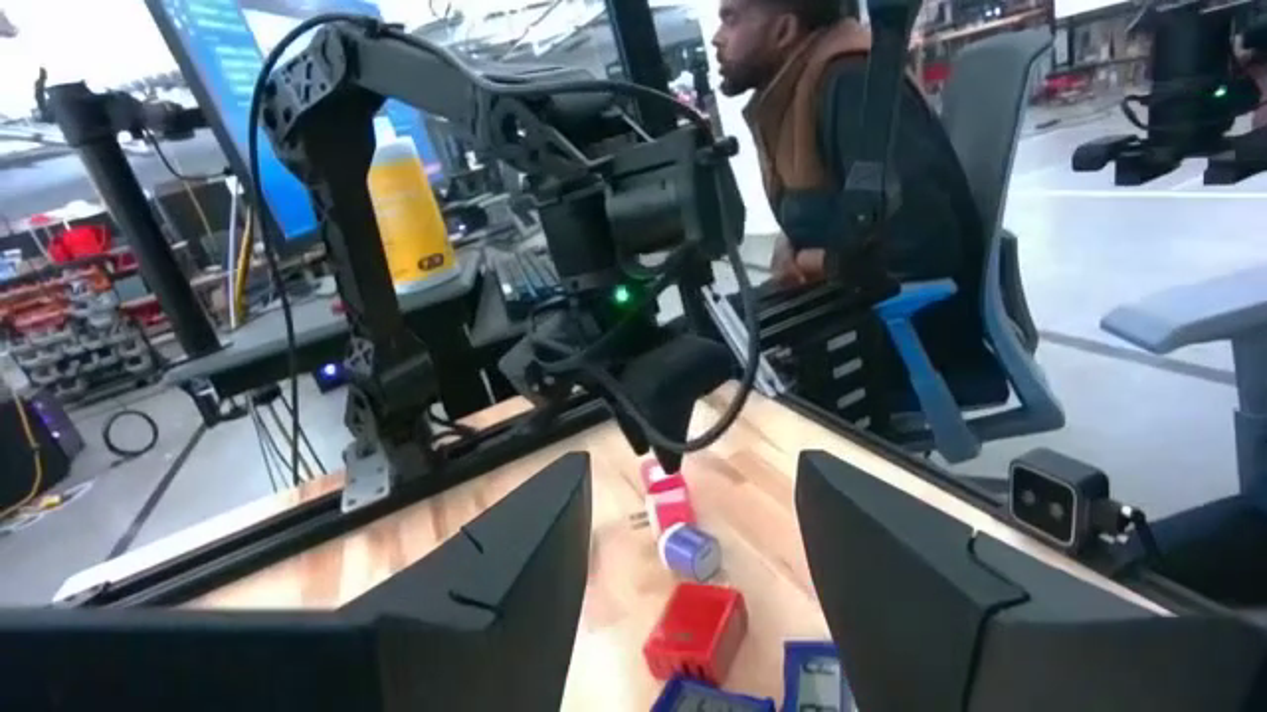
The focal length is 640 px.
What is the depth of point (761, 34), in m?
1.156
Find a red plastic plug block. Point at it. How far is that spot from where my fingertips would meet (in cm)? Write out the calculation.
Where the fingertips would meet: at (698, 474), depth ≈ 11.0 cm
Red plastic plug block: at (697, 633), depth ≈ 37.7 cm
Ahead = object depth − fingertip depth = 37.7 − 11.0 = 26.7 cm
Right of the fingertips ≈ 2.4 cm
Down from the fingertips ≈ 14.1 cm
Distance = √(ahead² + right² + down²) = √(26.7² + 2.4² + 14.1²) = 30.3 cm
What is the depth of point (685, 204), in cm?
36.3
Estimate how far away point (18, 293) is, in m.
4.613
